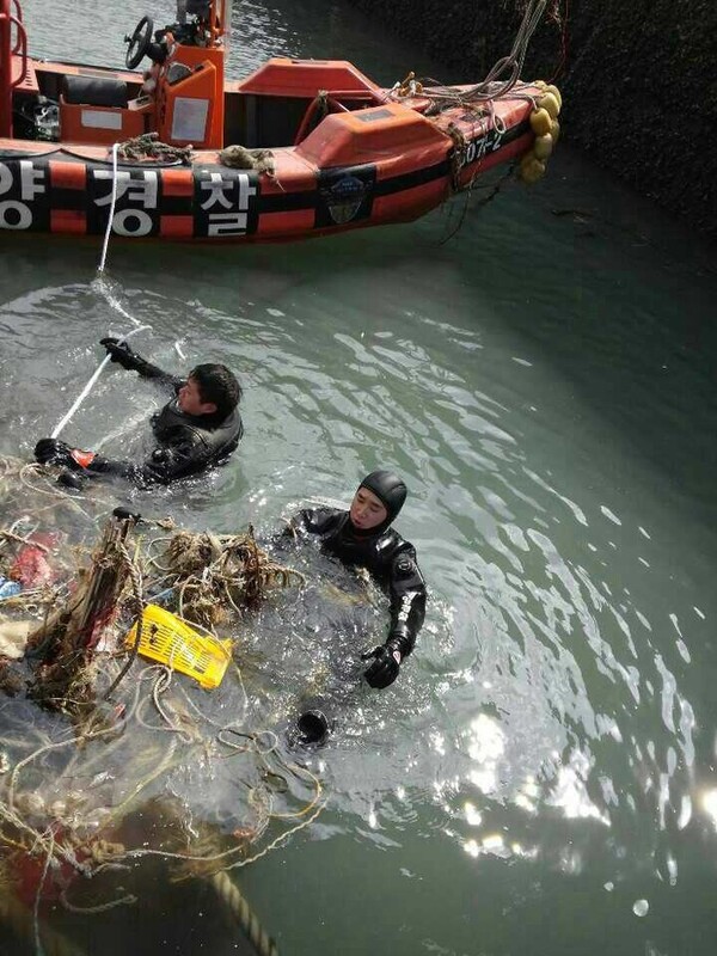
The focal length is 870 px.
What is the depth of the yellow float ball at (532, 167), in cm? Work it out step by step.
Endpoints: (540, 159), (524, 181)
Real size ≈ 30.4 cm
Size in the image = sqrt((540 - 524)^2 + (181 - 159)^2) = 27 px
Distance from the camera = focal length * real size / size in the image = 870 * 30.4 / 27 = 979.6 cm
